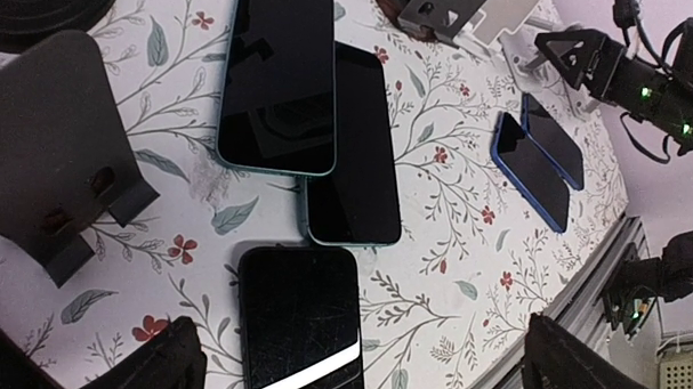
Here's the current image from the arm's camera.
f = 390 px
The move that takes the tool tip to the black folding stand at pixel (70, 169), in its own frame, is 11.5cm to the left, 2.6cm up and 4.4cm forward.
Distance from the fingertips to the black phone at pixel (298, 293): 11.4cm.
